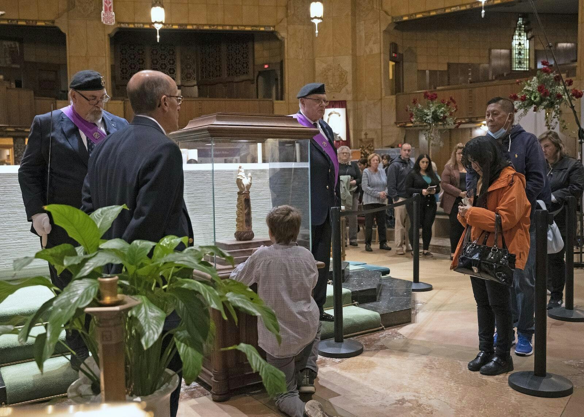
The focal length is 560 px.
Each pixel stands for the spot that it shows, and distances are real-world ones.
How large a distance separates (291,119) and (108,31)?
12461mm

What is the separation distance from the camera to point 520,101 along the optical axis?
7777 mm

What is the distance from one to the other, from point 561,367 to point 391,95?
12.4 metres

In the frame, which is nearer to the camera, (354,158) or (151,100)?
(151,100)

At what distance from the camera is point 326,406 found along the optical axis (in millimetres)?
3045

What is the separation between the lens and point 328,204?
3883 mm

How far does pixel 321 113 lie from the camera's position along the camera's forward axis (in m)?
3.82

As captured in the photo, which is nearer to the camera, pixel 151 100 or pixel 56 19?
pixel 151 100

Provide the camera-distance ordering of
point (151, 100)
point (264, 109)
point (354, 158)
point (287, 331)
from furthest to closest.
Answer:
point (264, 109)
point (354, 158)
point (287, 331)
point (151, 100)

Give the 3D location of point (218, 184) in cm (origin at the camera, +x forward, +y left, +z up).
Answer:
(323, 42, 14)

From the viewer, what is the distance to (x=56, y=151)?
2922mm

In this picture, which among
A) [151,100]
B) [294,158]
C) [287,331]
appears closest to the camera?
[151,100]

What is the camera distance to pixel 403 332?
14.4ft

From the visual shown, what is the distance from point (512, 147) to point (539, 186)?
316 mm

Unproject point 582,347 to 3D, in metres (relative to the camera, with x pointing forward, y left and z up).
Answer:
(3.95, -2.05, -0.98)

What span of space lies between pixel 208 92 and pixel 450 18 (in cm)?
763

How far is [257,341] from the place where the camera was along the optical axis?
131 inches

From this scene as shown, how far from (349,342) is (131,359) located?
2854mm

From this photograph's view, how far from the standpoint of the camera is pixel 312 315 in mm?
2936

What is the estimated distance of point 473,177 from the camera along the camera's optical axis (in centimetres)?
362

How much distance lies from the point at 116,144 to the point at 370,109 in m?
13.7

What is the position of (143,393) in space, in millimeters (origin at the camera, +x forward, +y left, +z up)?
(1349, 357, -447)

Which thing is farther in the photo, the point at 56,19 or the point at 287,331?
the point at 56,19
